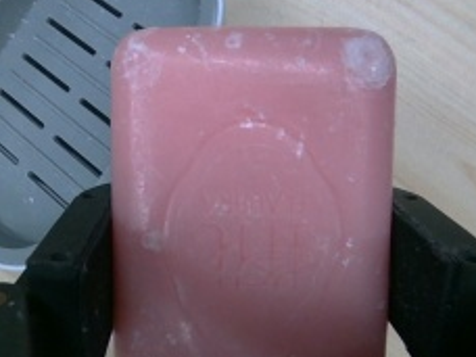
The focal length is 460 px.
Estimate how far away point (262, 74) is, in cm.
7.7
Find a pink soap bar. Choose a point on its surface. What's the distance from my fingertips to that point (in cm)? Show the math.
Where the fingertips would meet: pixel (241, 214), depth ≈ 11.2 cm
Pink soap bar: pixel (253, 107), depth ≈ 7.8 cm
Ahead = object depth − fingertip depth = 7.8 − 11.2 = -3.4 cm
Right of the fingertips ≈ -0.1 cm
Down from the fingertips ≈ -2.0 cm
Straight-line distance = √(ahead² + right² + down²) = √((-3.4)² + (-0.1)² + (-2.0)²) = 3.9 cm
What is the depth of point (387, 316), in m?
0.085
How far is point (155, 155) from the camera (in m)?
0.079
